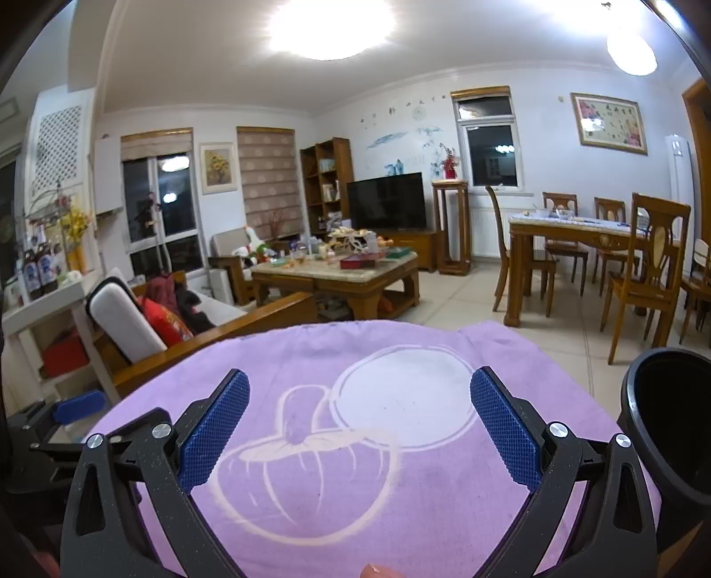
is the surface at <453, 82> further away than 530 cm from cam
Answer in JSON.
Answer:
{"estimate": false}
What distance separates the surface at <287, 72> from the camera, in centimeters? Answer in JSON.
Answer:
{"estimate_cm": 246.8}
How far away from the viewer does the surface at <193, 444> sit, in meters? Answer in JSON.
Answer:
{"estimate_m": 0.061}
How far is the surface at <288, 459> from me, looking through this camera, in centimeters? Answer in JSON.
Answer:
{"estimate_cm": 20.2}
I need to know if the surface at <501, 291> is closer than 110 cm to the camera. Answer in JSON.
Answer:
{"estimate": false}
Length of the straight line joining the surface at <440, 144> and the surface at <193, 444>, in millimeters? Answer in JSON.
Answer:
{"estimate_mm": 3843}
